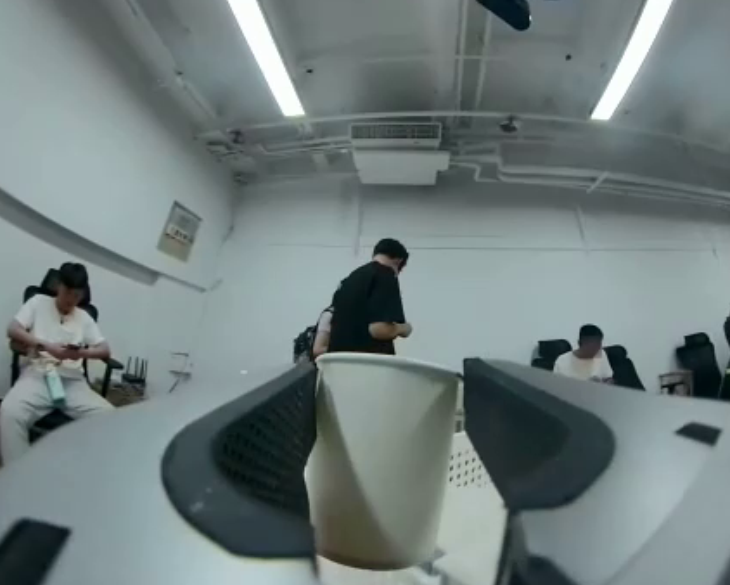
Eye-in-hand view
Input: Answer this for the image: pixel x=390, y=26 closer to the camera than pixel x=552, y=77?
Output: yes
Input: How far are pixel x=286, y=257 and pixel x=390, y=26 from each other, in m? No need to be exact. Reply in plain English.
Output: Measured in 3D, the distance from pixel x=286, y=257 to pixel x=390, y=26 is 2.6 metres.
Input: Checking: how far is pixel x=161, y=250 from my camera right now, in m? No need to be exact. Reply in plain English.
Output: The camera is separated from pixel x=161, y=250 by 2.3 metres.
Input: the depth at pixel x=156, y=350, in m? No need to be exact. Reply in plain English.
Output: Pixel x=156, y=350 is at a depth of 2.4 metres.
